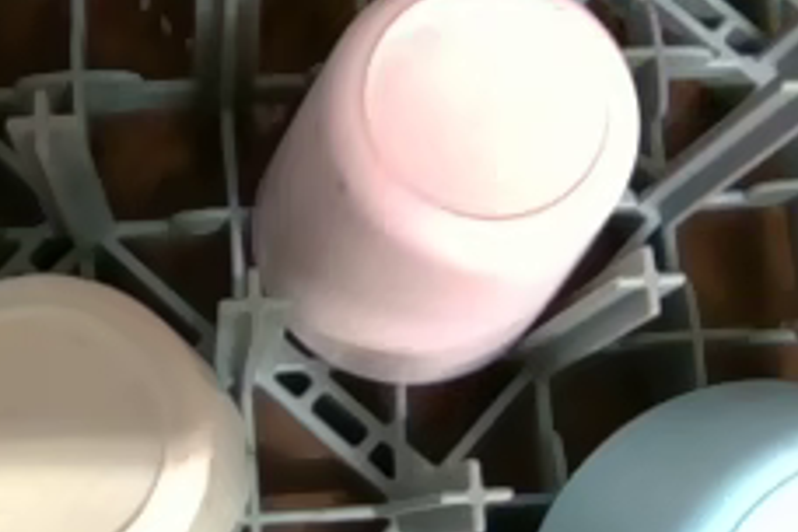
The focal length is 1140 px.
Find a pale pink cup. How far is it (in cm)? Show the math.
Pixel: (456, 155)
Endpoints: (308, 91), (575, 258)
Size in the image = √((575 − 308)² + (258 − 91)²) = 315 px
True size ≈ 5.8 cm
Depth = focal length × true size ÷ size in the image = 1140 × 5.8 ÷ 315 = 21.0 cm
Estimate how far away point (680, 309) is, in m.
0.291
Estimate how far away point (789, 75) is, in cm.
30.0
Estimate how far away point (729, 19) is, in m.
0.308
